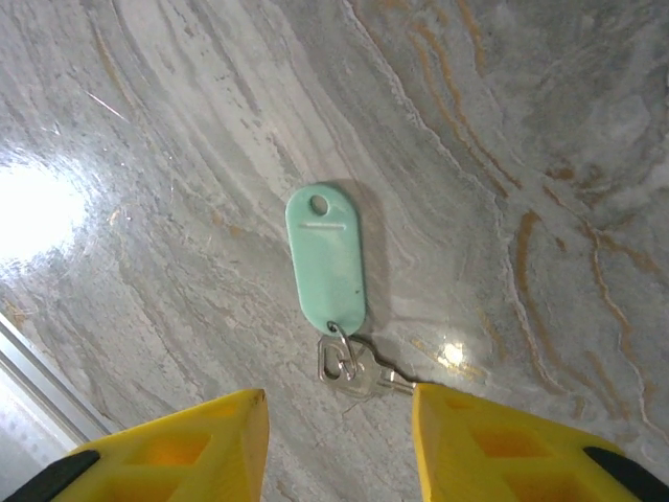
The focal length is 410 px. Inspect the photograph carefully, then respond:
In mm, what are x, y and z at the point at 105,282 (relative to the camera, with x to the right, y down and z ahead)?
(-99, 13, 174)

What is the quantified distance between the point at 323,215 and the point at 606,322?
7.6 cm

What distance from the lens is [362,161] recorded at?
0.344 ft

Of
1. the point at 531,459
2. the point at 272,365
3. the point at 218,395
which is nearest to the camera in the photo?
the point at 531,459

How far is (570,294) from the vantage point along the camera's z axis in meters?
0.098

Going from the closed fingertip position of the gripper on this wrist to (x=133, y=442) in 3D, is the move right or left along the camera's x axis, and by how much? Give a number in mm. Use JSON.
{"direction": "left", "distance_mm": 35}

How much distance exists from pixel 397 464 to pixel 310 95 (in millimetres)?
128

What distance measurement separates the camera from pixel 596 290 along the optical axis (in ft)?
0.312

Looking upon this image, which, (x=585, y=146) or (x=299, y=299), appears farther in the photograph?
(x=299, y=299)

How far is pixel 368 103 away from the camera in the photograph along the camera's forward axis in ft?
0.323

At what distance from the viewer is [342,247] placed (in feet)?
0.384

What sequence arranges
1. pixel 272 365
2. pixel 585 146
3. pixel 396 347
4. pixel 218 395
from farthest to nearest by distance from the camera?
1. pixel 218 395
2. pixel 272 365
3. pixel 396 347
4. pixel 585 146

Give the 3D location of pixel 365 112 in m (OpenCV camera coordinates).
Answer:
(0.007, -0.034, 0.100)

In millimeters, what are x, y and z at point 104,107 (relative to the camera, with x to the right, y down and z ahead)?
(-76, -47, 133)

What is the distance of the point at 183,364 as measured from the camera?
0.175 metres

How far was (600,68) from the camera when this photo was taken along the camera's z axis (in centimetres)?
7.8

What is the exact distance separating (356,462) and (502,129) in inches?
5.11

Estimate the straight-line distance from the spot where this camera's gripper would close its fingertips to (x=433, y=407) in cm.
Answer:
2.4

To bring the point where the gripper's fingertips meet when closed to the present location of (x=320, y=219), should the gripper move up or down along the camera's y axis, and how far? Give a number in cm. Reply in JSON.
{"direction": "up", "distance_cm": 4.5}

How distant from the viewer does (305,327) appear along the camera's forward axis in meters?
0.136

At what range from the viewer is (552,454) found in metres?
0.062

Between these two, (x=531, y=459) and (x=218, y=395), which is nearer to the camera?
(x=531, y=459)

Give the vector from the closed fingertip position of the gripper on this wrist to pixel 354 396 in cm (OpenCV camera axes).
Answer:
(0.5, 1.4, 4.7)

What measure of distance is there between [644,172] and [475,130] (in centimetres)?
3.5

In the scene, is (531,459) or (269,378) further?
(269,378)

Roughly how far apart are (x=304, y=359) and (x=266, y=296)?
26 mm
